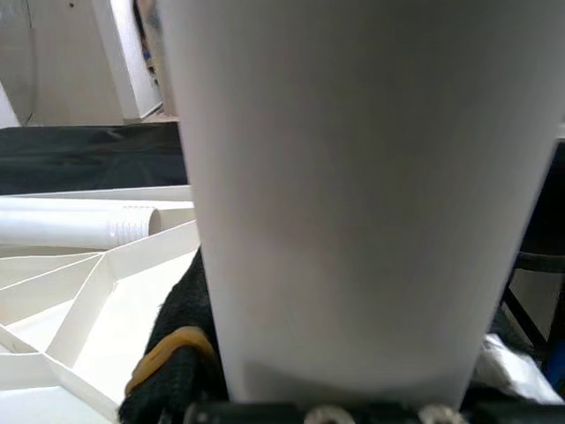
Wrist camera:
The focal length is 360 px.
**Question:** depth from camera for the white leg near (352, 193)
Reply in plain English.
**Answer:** Maybe 50 mm.

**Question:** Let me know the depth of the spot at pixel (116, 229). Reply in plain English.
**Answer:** Somewhere near 325 mm.

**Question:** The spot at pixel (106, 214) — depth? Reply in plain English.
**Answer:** It's about 332 mm away.

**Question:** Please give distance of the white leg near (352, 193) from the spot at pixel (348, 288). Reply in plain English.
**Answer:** ~16 mm

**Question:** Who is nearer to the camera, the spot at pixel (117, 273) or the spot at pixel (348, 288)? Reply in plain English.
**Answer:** Closer: the spot at pixel (348, 288)

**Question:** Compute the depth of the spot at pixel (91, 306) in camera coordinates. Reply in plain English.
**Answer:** The camera is 263 mm from the spot at pixel (91, 306).

